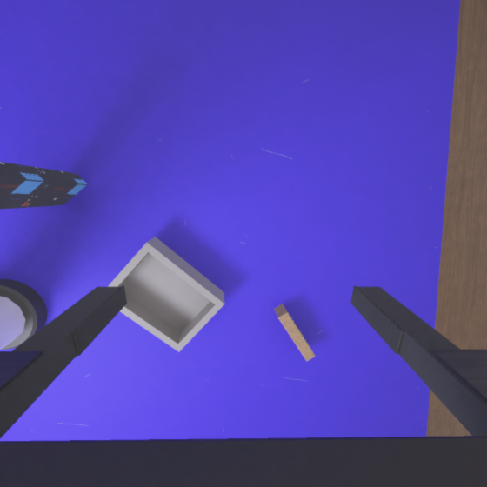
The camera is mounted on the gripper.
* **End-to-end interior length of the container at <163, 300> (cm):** 10.5
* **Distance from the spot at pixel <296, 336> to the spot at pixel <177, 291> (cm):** 17.9
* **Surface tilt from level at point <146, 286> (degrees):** 0
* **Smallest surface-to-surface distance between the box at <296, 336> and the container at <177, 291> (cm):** 7.9
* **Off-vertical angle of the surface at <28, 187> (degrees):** 0
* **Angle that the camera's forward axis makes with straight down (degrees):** 14
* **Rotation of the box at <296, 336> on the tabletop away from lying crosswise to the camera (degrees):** 58
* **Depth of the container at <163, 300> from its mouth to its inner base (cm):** 2.7
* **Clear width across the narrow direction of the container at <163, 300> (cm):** 7.3
